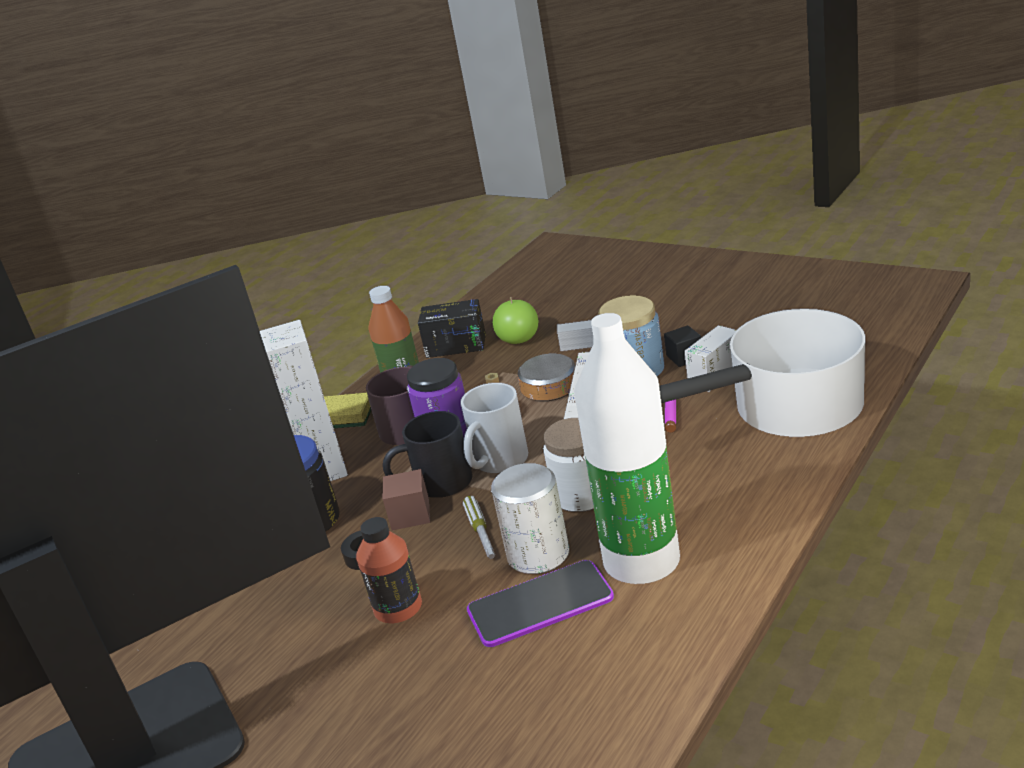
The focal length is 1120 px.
the mug located at 493,430 vs the can located at 530,518 nearer: the can
camera-to-box located at 710,352 distance: 1.53 m
extra depth of the block located at 575,335 over the point at 49,510: 0.70 m
